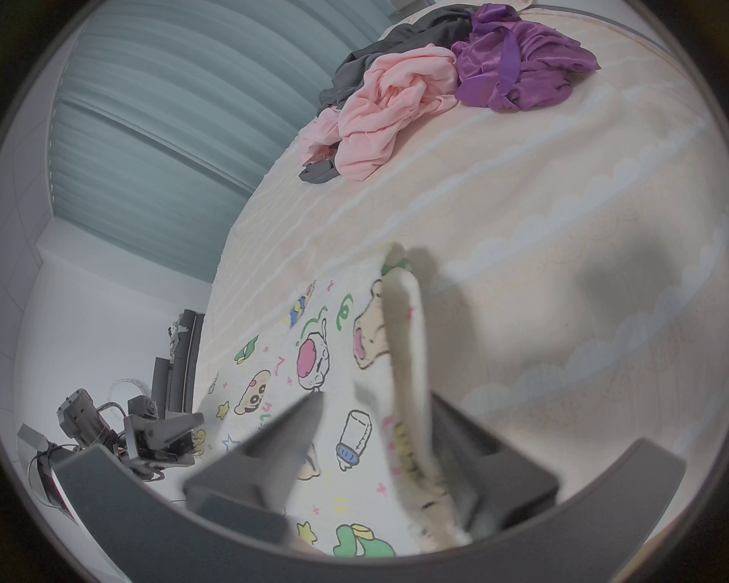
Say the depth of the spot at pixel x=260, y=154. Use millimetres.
1154 mm.
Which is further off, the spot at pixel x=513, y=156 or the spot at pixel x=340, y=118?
The spot at pixel x=340, y=118 sits farther back.
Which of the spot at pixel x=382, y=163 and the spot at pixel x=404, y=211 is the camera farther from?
the spot at pixel x=382, y=163
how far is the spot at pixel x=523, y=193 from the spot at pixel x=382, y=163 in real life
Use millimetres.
171 mm
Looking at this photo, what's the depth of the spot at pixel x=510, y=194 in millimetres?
That's 105 mm.
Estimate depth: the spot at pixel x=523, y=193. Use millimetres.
Around 99 mm.
